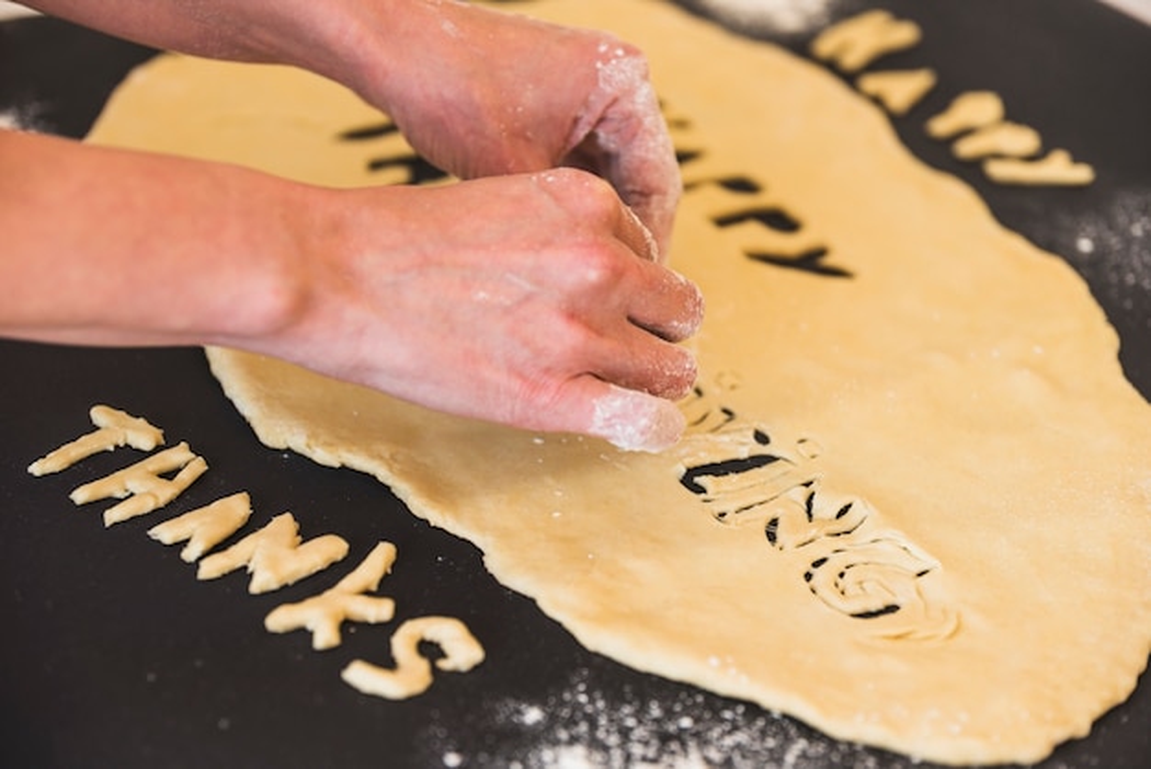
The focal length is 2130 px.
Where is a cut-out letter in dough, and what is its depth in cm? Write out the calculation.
Position in the image: (274, 556)
Edges: (199, 567), (346, 545)
Span in pixels = sqrt((346 - 199)^2 + (567 - 545)^2) = 149 px
True span ≈ 4.0 cm
Depth = focal length * true span / span in pixels = 2130 * 4.0 / 149 = 57.2 cm
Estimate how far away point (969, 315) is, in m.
0.687
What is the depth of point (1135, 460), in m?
0.628
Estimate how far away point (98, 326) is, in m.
0.506
